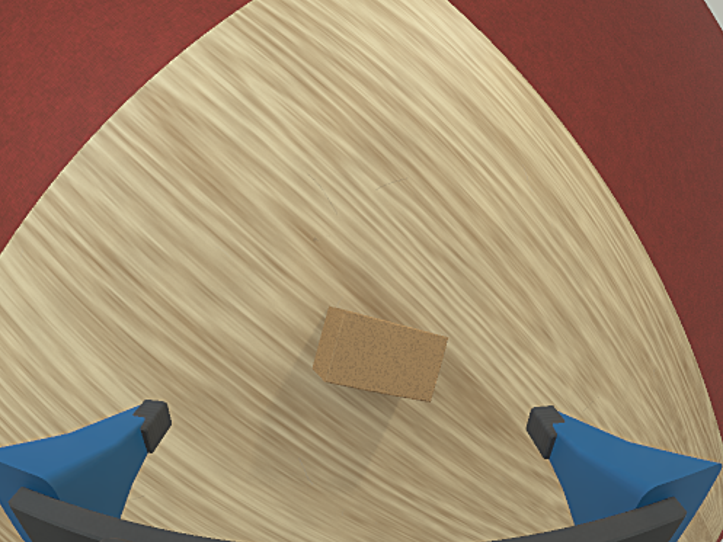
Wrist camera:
What's the offset between my fingertips and the surface at (499, 159), per axis of my own frame? Reply in plain English.
=> 0.120 meters to the right, 0.084 meters up and 0.220 meters forward in the hand's frame.
What's the offset between my fingertips and the surface at (431, 18), per axis of my own frame? Reply in plain English.
=> 0.068 meters to the right, 0.209 meters up and 0.239 meters forward in the hand's frame.
What's the offset between my fingertips and the surface at (96, 151), per axis of my own frame? Reply in plain English.
=> 0.164 meters to the left, 0.092 meters up and 0.134 meters forward in the hand's frame.
how far is the hand from the box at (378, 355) at the finger tips
Tell me briefly.
=> 0.118 meters, roughly.
